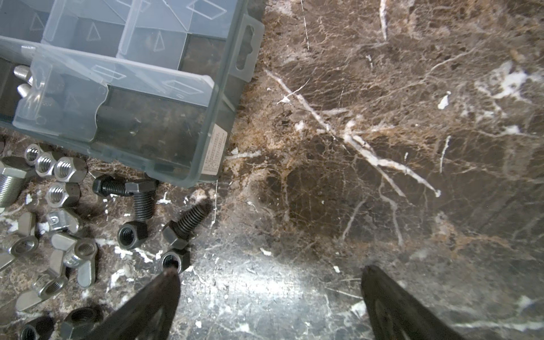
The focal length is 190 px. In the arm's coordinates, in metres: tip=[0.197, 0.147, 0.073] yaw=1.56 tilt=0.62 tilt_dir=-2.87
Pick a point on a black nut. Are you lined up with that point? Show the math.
Black nut: pixel (172, 262)
Going straight down, the gripper lands at: (285, 243)
Offset right in the image ≈ -0.100 m
Offset up in the image ≈ -0.017 m
Image right, in the arm's axes = (cos(yaw), sin(yaw)) = (cos(1.56), sin(1.56)) = (0.011, 1.000)
Image up, in the arm's axes = (-sin(yaw), cos(yaw)) = (-1.000, 0.011)
Move = offset right * image right + offset up * image up = -0.100 * (0.011, 1.000) + (-0.017) * (-1.000, 0.011) = (0.016, -0.100) m
Target = tip + move = (0.197, 0.147) + (0.016, -0.100) = (0.213, 0.047) m
Length of the move = sqrt(0.016^2 + (-0.100)^2) = 0.101 m
Lined up (within 0.02 m)? 0.101 >= 0.02, so no
